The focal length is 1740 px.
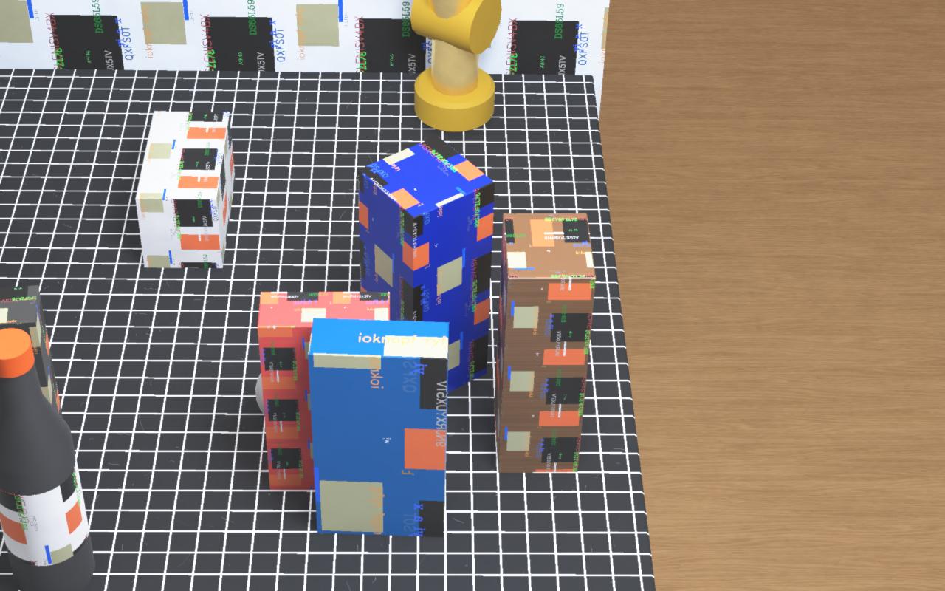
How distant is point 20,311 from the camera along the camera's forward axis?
49.20 inches

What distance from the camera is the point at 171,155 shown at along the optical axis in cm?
155.7

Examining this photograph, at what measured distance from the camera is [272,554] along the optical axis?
131.9cm

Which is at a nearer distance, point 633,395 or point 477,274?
point 477,274

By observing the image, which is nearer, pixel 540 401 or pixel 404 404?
pixel 404 404

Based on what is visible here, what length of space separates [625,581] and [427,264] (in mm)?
284

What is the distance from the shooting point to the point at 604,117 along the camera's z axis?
3.344m

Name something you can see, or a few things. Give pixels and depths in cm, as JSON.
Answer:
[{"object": "bottle", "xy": [38, 480], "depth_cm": 119.7}]

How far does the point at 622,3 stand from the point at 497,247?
84.79 inches

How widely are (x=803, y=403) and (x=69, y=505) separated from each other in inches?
68.56

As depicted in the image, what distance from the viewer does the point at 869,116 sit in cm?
336.9

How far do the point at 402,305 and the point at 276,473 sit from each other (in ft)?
0.538

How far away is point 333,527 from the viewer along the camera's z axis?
133.0cm

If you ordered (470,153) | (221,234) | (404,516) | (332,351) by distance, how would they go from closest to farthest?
(332,351) < (404,516) < (221,234) < (470,153)

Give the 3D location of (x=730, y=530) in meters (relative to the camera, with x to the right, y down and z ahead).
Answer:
(0.381, 0.346, 2.569)

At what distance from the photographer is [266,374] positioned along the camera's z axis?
1.283 metres

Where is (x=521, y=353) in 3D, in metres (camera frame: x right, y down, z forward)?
(0.037, 0.043, 1.300)

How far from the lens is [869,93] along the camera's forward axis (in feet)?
11.246
